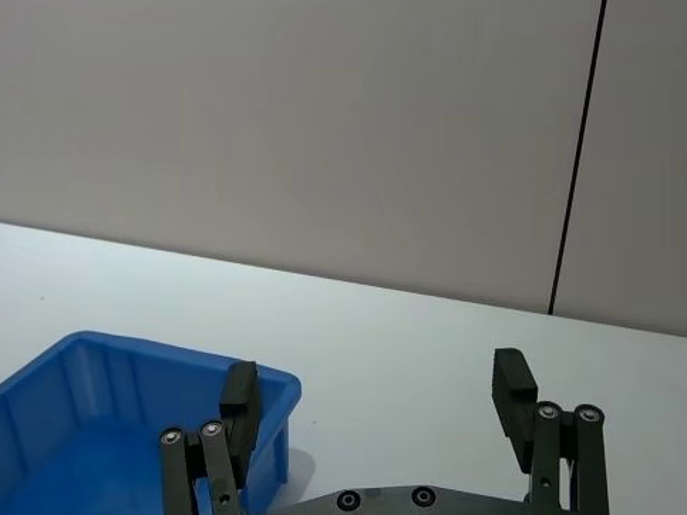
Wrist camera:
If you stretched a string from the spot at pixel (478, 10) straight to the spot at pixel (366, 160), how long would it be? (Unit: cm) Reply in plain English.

approx 17.6 cm

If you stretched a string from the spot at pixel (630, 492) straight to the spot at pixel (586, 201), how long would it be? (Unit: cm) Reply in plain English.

approx 25.7 cm

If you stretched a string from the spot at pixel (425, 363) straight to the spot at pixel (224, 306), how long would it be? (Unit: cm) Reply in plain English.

approx 21.2 cm

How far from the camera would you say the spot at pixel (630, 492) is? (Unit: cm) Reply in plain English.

37.1 cm.

